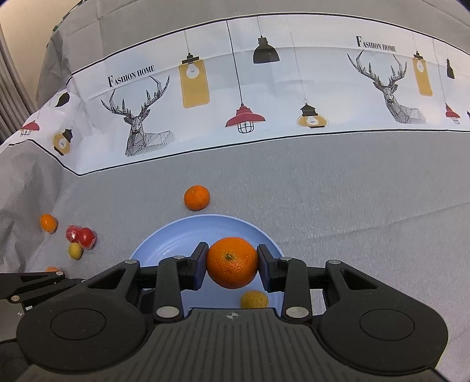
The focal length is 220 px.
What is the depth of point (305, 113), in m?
0.42
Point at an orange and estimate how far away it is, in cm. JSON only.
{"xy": [232, 262], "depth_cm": 11.9}
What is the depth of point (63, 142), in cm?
40.5
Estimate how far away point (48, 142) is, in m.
0.36
